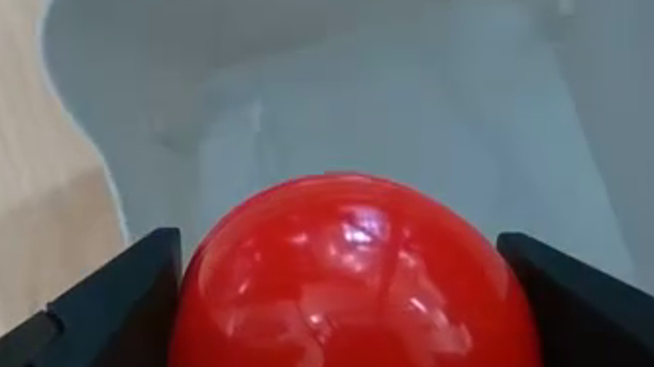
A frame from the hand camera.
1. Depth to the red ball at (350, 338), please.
roughly 8.5 centimetres
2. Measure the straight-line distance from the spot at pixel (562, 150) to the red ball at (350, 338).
roughly 12.6 centimetres
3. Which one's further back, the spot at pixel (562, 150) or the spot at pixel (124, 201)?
the spot at pixel (562, 150)
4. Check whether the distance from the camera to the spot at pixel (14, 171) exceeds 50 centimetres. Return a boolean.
false
